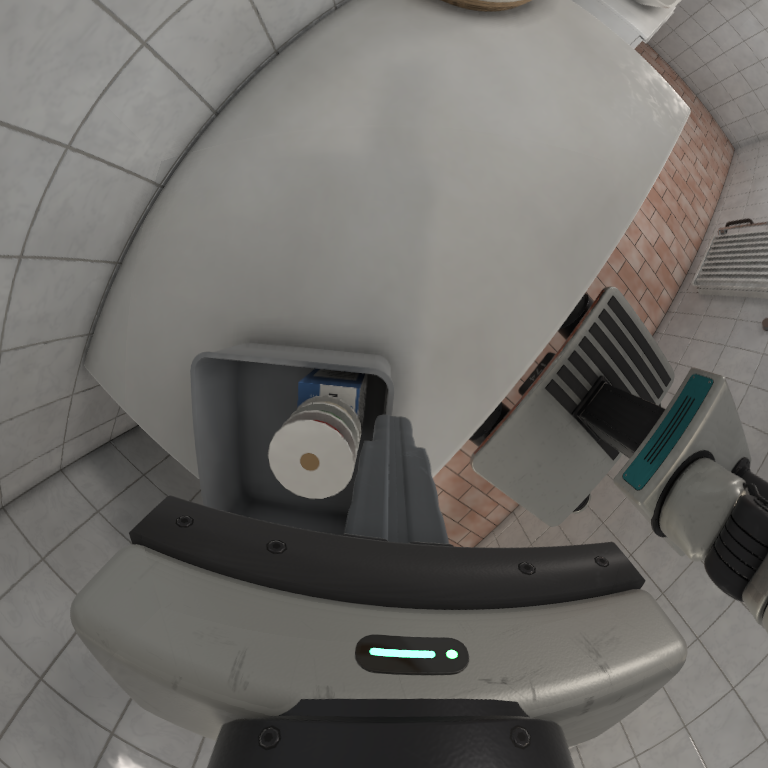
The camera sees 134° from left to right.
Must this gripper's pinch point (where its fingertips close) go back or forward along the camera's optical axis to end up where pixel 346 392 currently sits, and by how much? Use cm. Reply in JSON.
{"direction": "forward", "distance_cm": 10.4}

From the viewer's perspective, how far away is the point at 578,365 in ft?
2.12

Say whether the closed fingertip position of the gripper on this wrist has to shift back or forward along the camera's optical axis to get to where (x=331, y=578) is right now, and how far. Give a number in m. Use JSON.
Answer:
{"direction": "back", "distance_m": 0.148}

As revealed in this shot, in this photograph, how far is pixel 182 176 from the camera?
14.76 inches

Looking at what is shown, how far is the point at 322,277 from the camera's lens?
16.30 inches

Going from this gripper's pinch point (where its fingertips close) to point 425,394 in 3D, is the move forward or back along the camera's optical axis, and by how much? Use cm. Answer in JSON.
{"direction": "forward", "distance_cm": 24.2}

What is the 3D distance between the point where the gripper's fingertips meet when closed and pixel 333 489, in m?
0.09

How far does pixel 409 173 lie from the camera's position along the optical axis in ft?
1.24

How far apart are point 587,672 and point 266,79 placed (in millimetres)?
649

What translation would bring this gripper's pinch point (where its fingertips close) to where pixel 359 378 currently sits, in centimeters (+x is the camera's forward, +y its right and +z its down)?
(14.5, -3.1, -3.7)

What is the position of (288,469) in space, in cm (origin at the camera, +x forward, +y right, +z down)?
(25.1, -7.7, 6.9)

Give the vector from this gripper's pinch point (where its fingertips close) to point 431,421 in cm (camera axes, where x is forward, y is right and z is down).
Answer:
(25.1, 6.2, 2.1)

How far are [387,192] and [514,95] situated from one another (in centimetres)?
27.6

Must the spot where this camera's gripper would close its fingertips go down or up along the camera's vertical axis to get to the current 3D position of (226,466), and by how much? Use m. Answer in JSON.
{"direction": "down", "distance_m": 0.086}

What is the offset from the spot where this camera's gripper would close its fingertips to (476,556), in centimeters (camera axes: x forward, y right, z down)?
(-13.6, 1.8, 1.0)

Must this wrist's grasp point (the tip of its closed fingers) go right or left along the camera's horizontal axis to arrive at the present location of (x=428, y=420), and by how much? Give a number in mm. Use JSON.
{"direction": "right", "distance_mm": 58}

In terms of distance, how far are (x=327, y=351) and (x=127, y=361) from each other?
0.37 m

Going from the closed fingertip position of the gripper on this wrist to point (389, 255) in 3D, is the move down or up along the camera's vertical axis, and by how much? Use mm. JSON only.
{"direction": "up", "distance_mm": 198}

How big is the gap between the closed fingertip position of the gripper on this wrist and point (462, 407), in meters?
0.27

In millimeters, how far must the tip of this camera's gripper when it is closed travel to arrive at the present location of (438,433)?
268
